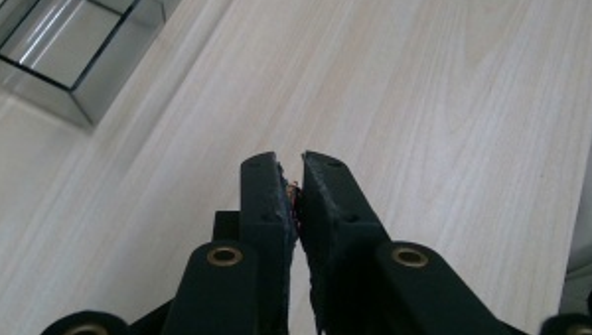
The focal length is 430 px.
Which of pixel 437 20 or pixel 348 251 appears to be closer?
pixel 348 251

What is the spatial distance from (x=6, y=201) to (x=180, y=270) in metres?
0.08

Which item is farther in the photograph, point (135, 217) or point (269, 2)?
point (269, 2)

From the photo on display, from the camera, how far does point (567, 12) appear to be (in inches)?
10.12

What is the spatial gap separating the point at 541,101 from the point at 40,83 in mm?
237

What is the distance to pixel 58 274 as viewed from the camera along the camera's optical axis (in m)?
0.17

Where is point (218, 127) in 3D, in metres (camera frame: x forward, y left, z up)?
(0.199, 0.037, 0.019)

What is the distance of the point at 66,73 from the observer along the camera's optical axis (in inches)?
7.59

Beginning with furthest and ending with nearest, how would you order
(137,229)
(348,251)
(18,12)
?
(18,12) → (137,229) → (348,251)

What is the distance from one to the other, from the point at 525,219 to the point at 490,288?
3.9 cm

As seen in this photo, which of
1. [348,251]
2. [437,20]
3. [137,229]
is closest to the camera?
[348,251]

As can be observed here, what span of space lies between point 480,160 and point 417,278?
0.17m

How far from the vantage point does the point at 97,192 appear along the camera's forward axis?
0.589 ft

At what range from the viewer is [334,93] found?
215mm

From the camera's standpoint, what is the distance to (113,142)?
0.615ft

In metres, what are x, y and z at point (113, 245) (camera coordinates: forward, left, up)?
(0.174, 0.077, -0.033)

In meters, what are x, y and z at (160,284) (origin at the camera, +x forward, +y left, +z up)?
(0.173, 0.056, -0.049)

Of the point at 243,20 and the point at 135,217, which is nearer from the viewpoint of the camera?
the point at 135,217

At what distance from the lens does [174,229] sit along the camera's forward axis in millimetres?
180

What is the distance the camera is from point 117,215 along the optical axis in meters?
0.18

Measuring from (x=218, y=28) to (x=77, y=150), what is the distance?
9.2cm

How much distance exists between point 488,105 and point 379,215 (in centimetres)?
8.5

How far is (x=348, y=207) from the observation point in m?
0.08
